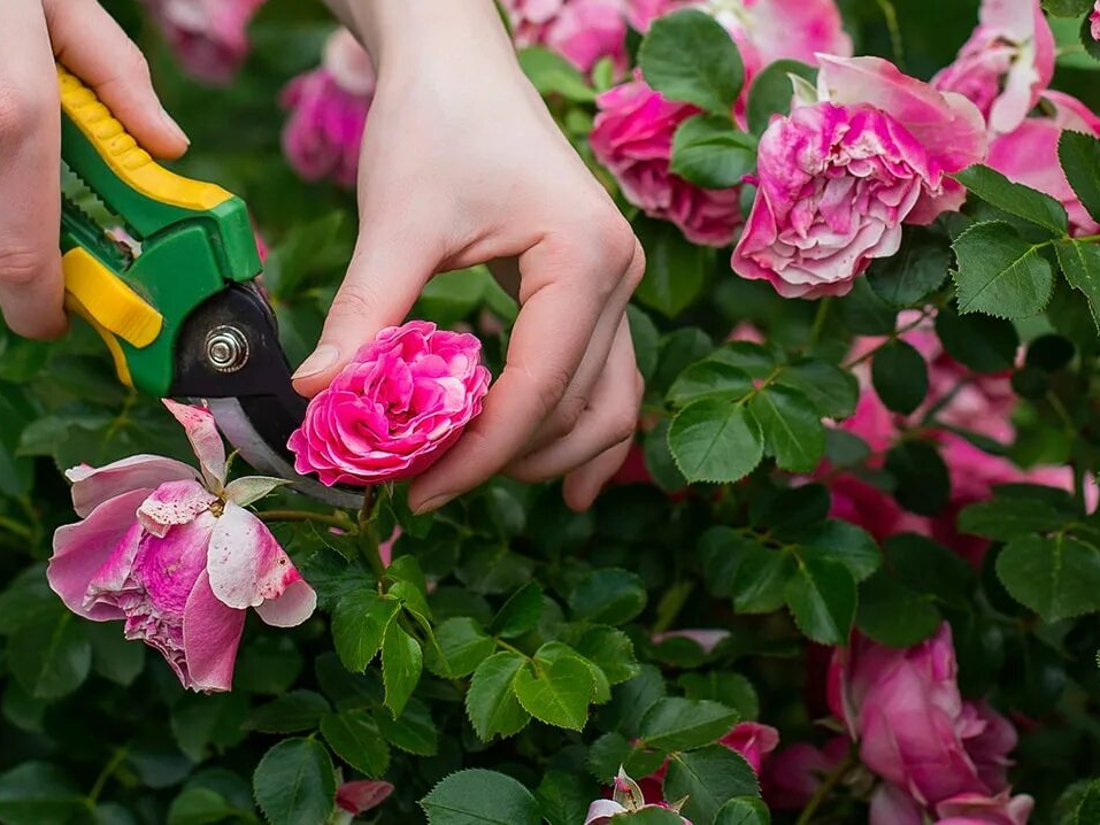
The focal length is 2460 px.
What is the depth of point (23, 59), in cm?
67.9
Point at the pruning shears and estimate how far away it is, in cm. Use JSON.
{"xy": [174, 287], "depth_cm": 71.4}
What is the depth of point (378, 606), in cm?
69.0
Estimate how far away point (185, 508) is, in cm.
68.3
